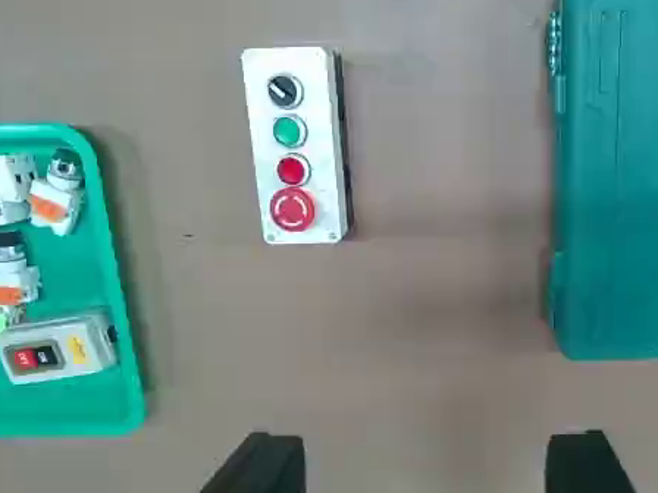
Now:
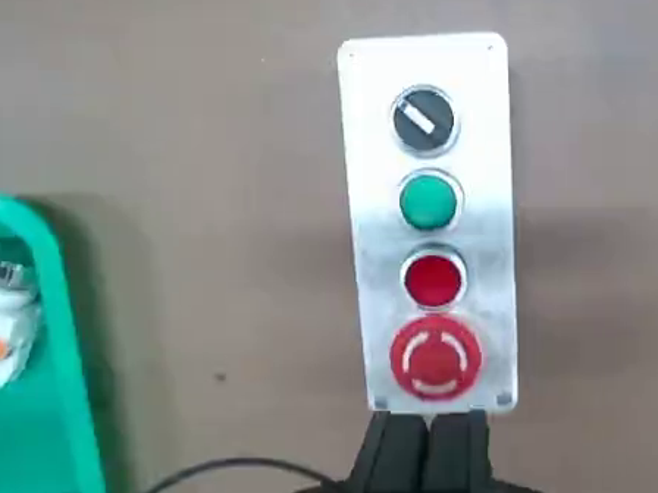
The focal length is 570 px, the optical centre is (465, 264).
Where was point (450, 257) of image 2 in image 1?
[299, 159]
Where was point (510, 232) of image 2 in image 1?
[331, 149]
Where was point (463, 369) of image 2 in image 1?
[305, 214]
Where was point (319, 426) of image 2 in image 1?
[246, 265]
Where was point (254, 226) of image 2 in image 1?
[206, 146]
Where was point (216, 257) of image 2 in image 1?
[184, 164]
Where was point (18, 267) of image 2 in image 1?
[71, 165]
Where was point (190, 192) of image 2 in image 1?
[169, 126]
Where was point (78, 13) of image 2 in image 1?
[103, 21]
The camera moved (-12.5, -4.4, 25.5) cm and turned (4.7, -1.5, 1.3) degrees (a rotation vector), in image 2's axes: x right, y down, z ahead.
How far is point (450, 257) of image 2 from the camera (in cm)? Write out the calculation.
In image 1: (299, 159)
Lens distortion: small
Corrected for the turn = (299, 159) rotated by (-4.7, 1.5, -1.3) degrees = (315, 211)
Disparity in x = 315 - 450 = -135 px
Pixels from centre = 315 - 465 = -150 px
Depth = (focal length · move right - pixels from centre · move ahead) / disparity = (570 · (-12.5) - (-150) · 25.5) / (-135) = (-7125 - (-3825)) / (-135) = -3300 / (-135) = 24.4 cm
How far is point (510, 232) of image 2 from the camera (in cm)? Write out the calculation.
In image 1: (331, 149)
Lens distortion: small
Corrected for the turn = (331, 149) rotated by (-4.7, 1.5, -1.3) degrees = (346, 200)
Disparity in x = 346 - 510 = -164 px
Pixels from centre = 346 - 465 = -119 px
Depth = (focal length · move right - pixels from centre · move ahead) / disparity = (570 · (-12.5) - (-119) · 25.5) / (-164) = (-7125 - (-3034.5)) / (-164) = -4090.5 / (-164) = 24.9 cm
